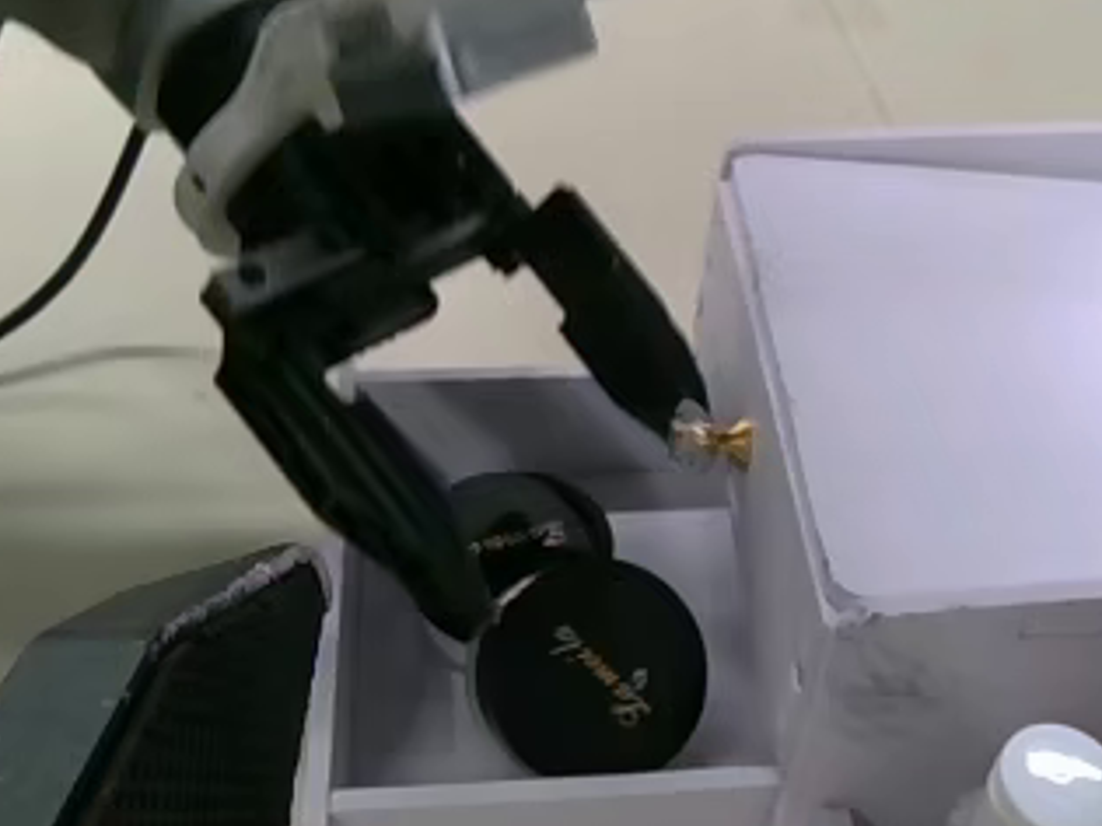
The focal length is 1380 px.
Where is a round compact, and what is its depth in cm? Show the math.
Pixel: (592, 656)
Edge pixels: (474, 666), (704, 666)
Size in the image = 704 - 474 = 230 px
Physical size: about 5.2 cm
Distance = focal length * physical size / size in the image = 1380 * 5.2 / 230 = 31.2 cm
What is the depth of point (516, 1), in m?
0.249
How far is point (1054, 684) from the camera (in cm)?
25.8
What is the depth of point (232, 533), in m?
0.380
